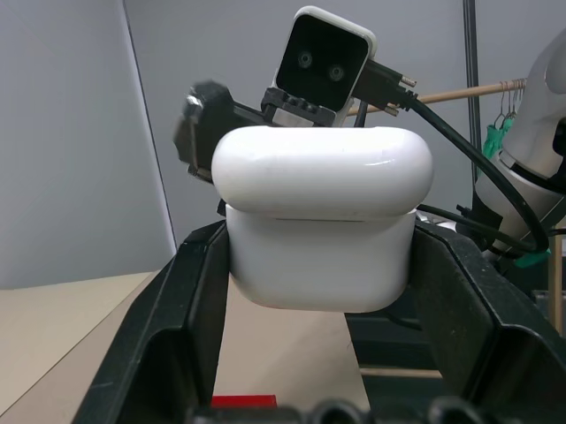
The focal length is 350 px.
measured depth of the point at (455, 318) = 6.9 centimeters
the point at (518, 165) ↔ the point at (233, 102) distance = 22.0 centimeters
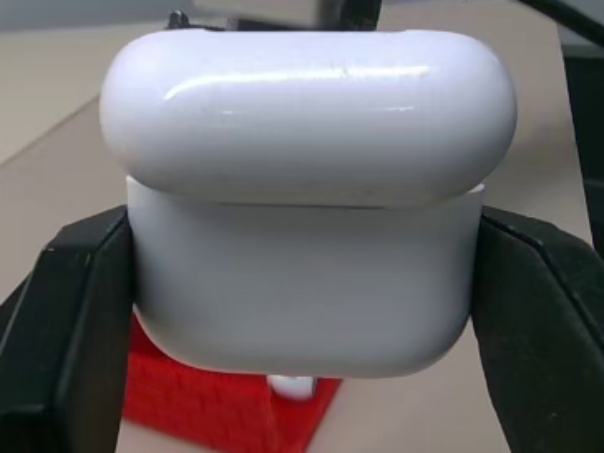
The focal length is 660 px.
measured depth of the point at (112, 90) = 7.5 centimeters
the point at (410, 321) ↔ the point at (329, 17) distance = 10.1 centimeters
